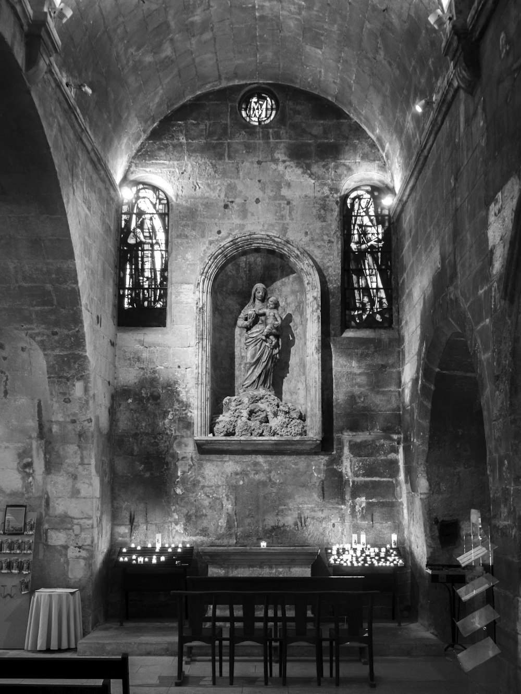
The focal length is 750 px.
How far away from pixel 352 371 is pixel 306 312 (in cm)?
110

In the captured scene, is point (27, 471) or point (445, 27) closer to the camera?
point (445, 27)

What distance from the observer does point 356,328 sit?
10.9 m

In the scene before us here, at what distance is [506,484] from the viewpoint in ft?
18.7

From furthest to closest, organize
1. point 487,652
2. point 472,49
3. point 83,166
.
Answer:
point 83,166, point 472,49, point 487,652

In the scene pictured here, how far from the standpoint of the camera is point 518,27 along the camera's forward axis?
5547 mm

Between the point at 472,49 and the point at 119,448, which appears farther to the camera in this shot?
the point at 119,448

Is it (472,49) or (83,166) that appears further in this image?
(83,166)

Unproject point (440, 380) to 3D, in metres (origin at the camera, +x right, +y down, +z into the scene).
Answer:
(2.09, 0.39, 8.75)

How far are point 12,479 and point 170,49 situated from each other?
5952 mm

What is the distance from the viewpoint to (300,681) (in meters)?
7.21

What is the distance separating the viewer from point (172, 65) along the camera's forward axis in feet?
34.2

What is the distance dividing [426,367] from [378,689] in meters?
3.56

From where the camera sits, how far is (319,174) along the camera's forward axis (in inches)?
443

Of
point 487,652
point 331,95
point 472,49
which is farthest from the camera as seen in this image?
point 331,95

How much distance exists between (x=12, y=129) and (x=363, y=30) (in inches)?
184

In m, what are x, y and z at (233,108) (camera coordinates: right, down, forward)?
(-0.41, -3.63, 11.48)

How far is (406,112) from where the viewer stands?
31.3 ft

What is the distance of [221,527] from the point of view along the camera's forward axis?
404 inches

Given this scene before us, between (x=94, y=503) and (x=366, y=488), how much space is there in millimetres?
3672

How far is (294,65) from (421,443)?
571 centimetres

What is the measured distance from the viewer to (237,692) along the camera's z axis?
6879 mm

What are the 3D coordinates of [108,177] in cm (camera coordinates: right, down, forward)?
(-207, -230, 1027)
